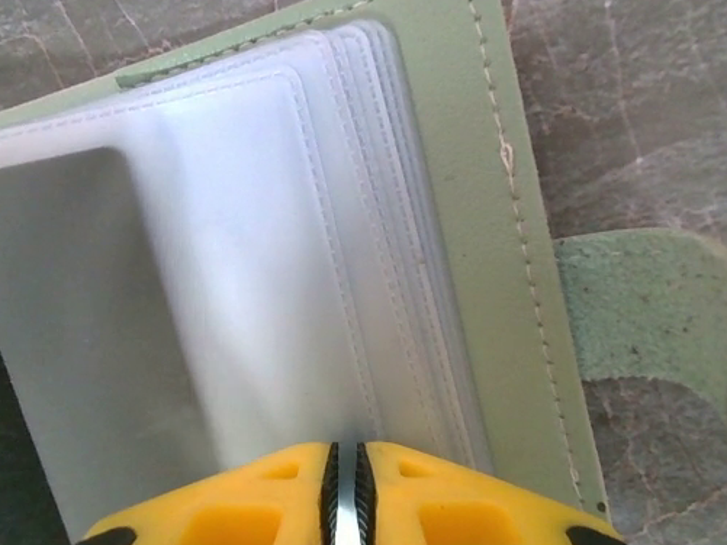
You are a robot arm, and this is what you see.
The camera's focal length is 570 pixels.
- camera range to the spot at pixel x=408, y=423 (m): 0.088
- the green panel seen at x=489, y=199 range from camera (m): 0.079
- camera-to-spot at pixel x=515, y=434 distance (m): 0.087
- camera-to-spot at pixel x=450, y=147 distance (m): 0.078
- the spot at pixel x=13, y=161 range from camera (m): 0.095
